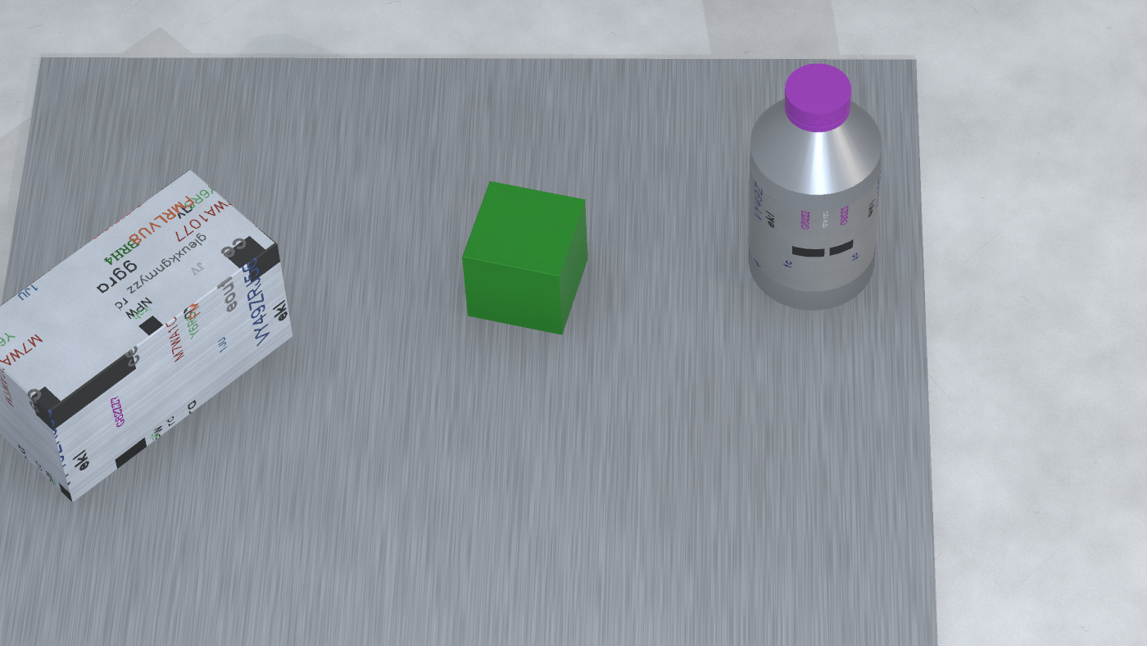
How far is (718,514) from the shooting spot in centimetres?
156.6

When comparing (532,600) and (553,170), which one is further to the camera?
(553,170)

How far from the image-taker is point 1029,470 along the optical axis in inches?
62.12

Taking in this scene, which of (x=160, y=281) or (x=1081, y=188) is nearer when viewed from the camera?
(x=160, y=281)

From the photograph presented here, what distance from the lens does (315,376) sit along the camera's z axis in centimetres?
162.0

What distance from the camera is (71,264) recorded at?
5.155 feet

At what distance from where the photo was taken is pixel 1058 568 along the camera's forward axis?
1546 millimetres

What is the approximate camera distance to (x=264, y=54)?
5.721ft

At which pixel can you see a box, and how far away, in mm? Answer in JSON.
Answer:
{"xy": [137, 333], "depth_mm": 1547}

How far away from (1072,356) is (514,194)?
27.5 centimetres

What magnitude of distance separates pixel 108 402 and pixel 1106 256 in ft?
1.585

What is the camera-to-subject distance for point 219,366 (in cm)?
160.3

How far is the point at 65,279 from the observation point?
1.566 metres

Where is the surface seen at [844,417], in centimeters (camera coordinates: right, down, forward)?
(12.6, 4.4, 159.6)

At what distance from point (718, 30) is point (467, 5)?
0.428 ft

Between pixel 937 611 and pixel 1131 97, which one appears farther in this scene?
pixel 1131 97

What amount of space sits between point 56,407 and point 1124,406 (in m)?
0.493

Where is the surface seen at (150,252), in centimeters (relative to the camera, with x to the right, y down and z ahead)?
(-19.5, -3.3, 157.4)

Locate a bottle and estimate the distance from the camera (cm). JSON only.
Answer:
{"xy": [813, 193], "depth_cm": 156.2}
